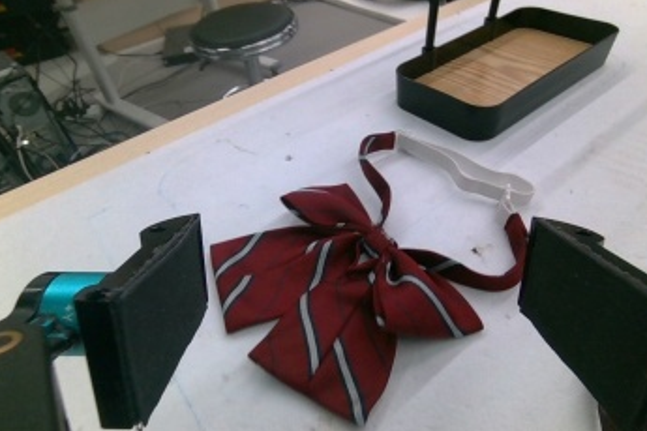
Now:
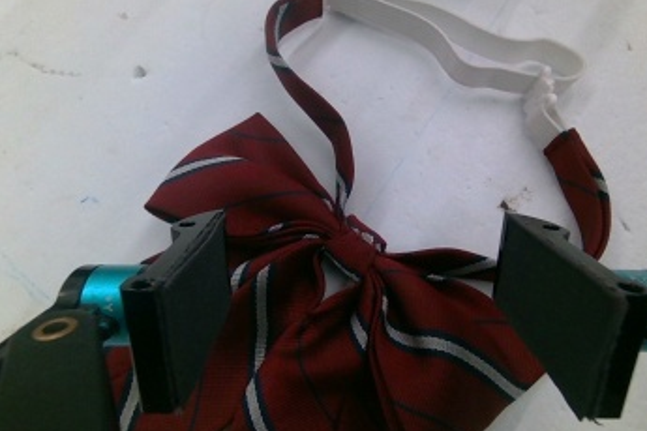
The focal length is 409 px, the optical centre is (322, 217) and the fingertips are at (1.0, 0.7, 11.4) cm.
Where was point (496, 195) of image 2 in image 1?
[471, 244]
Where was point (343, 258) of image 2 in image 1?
[372, 244]
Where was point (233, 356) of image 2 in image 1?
[299, 282]
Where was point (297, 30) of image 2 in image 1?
[377, 153]
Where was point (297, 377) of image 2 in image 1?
[332, 292]
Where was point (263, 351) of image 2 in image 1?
[317, 282]
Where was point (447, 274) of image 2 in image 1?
[429, 267]
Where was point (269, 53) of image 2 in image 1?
[359, 154]
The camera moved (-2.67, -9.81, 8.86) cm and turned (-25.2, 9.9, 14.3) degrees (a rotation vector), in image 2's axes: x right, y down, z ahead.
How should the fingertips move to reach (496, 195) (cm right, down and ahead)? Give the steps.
In image 1: (471, 244)
Lens distortion: small
Corrected for the turn = (471, 244) rotated by (25.2, -9.9, -14.3) degrees = (383, 29)
Shift in y = 29 - 195 = -166 px
Pixels from centre = 29 - 217 = -188 px
Depth = (focal length * move down - pixels from centre * move ahead) / shift = (409 * (-9.81) - (-188) * 8.86) / (-166) = (-4012.29 - (-1665.68)) / (-166) = -2346.61 / (-166) = 14.1 cm
Right of the camera = (x - centre x) * depth / focal length = (496 - 322) * 14.1 / 409 = 6.0 cm
Down from the camera = (y - centre y) * depth / focal length = (195 - 217) * 14.1 / 409 = -0.8 cm
From the fingertips = (right, down, depth) - fingertips = (6.0, -0.8, 14.1) - (1.0, 0.7, 11.4) = (5.0, -1.5, 2.7) cm
If I closed now, would that point be between the fingertips? no
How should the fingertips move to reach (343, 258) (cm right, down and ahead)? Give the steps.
In image 1: (372, 244)
Lens distortion: small
Corrected for the turn = (372, 244) rotated by (25.2, -9.9, -14.3) degrees = (283, 53)
Shift in y = 53 - 258 = -205 px
Pixels from centre = 53 - 217 = -164 px
Depth = (focal length * move down - pixels from centre * move ahead) / shift = (409 * (-9.81) - (-164) * 8.86) / (-205) = (-4012.29 - (-1453.04)) / (-205) = -2559.25 / (-205) = 12.5 cm
Right of the camera = (x - centre x) * depth / focal length = (343 - 322) * 12.5 / 409 = 0.6 cm
Down from the camera = (y - centre y) * depth / focal length = (258 - 217) * 12.5 / 409 = 1.3 cm
From the fingertips = (right, down, depth) - fingertips = (0.6, 1.3, 12.5) - (1.0, 0.7, 11.4) = (-0.4, 0.6, 1.1) cm
If I closed now, would that point be between the fingertips? maybe
